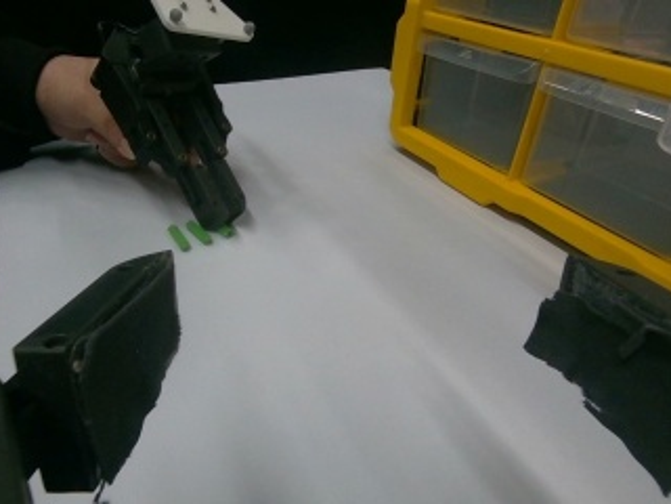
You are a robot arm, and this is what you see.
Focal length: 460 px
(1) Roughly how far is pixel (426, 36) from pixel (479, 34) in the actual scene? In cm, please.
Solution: ~5 cm.
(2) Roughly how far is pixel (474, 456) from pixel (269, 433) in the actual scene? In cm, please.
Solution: ~8 cm.
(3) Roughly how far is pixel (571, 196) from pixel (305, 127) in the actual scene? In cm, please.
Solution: ~27 cm.
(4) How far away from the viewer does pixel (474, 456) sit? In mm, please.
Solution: ~184 mm.
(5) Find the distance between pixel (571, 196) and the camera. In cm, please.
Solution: ~30 cm.
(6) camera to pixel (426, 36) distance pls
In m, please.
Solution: ~0.37 m.
